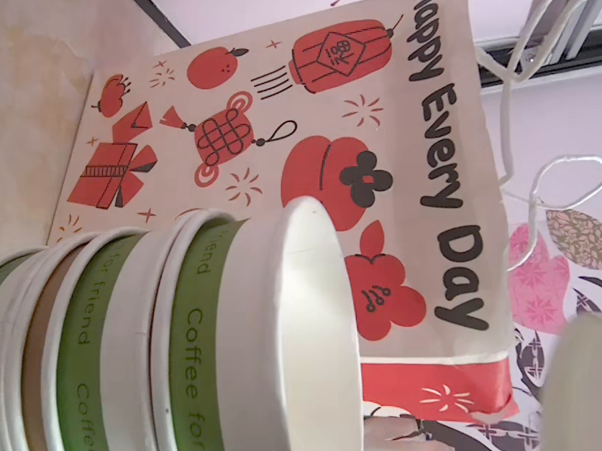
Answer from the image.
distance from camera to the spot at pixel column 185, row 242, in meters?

approx. 0.121 meters

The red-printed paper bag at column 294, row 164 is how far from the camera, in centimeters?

approx. 26.9 centimeters

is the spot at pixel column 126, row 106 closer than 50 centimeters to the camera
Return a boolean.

true

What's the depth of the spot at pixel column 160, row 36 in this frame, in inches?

approx. 18.9 inches

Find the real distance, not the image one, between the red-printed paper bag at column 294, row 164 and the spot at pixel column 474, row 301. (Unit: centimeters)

approx. 10.9 centimeters

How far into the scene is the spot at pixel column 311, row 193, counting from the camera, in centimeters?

approx. 26.0 centimeters

